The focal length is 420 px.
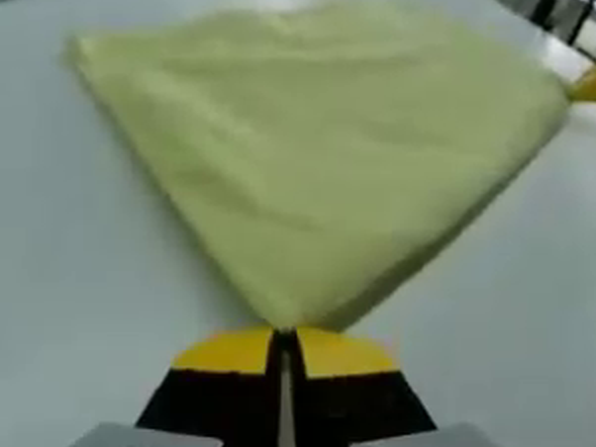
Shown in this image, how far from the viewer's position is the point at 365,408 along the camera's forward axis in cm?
8.0

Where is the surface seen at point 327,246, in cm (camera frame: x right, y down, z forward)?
(1.1, 0.9, 16.0)

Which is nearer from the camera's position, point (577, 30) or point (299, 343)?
point (299, 343)

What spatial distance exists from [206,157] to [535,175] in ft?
0.662

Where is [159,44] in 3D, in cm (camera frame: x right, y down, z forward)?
(-8.6, -10.8, 23.2)

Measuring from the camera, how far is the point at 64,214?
14.4 centimetres

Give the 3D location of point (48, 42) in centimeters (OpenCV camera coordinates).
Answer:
(-15.8, -10.8, 21.3)

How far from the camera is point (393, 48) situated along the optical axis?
298mm

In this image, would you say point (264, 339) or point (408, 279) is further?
point (408, 279)

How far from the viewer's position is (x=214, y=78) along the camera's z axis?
21.9cm

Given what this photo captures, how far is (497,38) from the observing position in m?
0.419

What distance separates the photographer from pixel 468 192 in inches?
8.02

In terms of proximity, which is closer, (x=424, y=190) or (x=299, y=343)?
(x=299, y=343)

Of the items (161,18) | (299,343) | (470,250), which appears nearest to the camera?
(299,343)

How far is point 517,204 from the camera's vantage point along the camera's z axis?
0.698 ft

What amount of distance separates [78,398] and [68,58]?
19.3cm

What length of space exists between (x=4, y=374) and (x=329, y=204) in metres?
0.138

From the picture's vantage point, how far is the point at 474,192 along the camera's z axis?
8.08 inches

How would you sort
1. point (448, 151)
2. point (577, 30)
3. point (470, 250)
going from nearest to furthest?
point (470, 250), point (448, 151), point (577, 30)

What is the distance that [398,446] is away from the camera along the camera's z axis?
0.220 ft

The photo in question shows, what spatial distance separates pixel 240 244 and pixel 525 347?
0.407 ft

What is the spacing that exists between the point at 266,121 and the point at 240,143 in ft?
0.077

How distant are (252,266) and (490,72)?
286 millimetres
